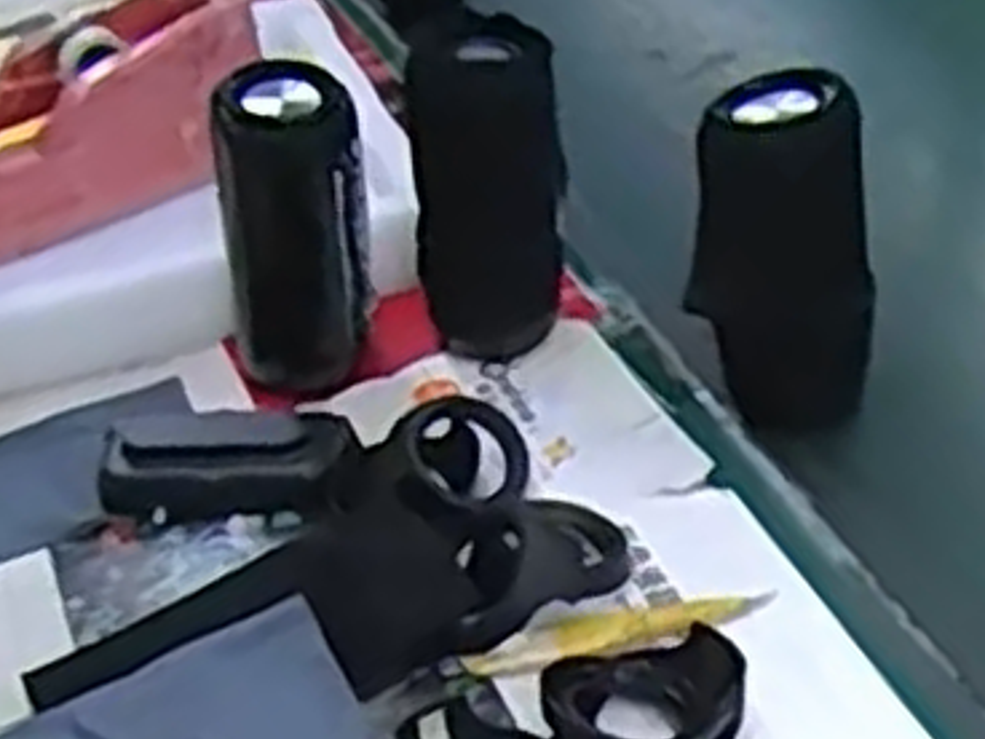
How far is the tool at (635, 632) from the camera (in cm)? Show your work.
Edge pixels: (460, 664), (771, 595)
Physical span across the view: about 12.1 cm
Apparent span = sqrt((771 - 460)^2 + (664 - 595)^2) = 319 px
Focal length: about 1690 px
Distance = focal length * physical span / apparent span = 1690 * 12.1 / 319 = 64.1 cm
